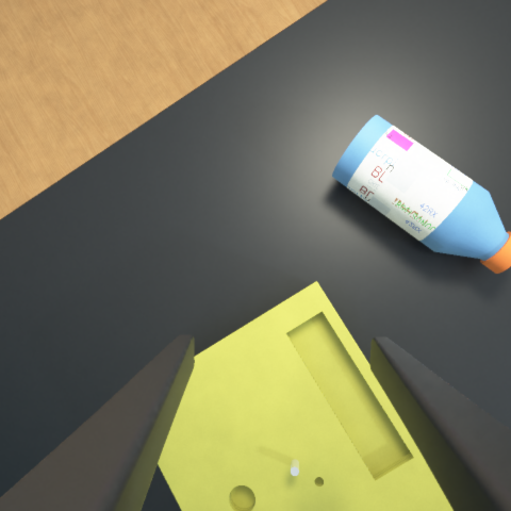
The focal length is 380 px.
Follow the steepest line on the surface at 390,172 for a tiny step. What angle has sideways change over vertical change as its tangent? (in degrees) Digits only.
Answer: 68
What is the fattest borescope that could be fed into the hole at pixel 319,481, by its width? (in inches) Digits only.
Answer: 0.2
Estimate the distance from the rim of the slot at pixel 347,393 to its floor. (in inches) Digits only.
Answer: 0.3
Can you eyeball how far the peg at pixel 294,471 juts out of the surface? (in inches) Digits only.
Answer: 0.5
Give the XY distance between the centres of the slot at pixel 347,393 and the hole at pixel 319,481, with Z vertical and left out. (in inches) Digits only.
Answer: 2.3
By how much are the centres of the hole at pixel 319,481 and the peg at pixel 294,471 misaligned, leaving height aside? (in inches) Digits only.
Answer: 0.7
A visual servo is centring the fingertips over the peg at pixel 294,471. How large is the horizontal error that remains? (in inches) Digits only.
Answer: 3.3
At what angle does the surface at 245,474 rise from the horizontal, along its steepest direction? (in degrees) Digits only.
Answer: 0
